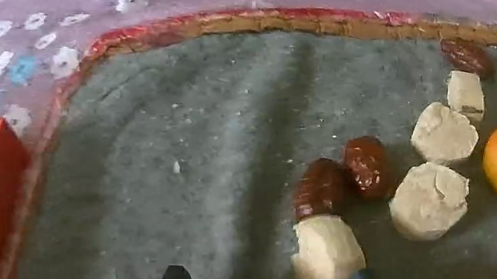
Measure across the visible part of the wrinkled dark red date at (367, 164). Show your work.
True size ≈ 2.6 cm
Opposite edges: (358, 137), (379, 198)
Apparent size = √((379 − 358)² + (198 − 137)²) = 65 px
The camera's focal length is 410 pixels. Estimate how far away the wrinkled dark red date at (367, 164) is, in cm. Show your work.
Distance = focal length × true size ÷ apparent size = 410 × 2.6 ÷ 65 = 16.4 cm
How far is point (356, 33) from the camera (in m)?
0.21
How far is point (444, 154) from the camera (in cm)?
16.0
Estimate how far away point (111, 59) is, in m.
0.20
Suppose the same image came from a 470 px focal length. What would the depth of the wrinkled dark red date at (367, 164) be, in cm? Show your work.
Distance = focal length × true size ÷ apparent size = 470 × 2.6 ÷ 65 = 18.8 cm
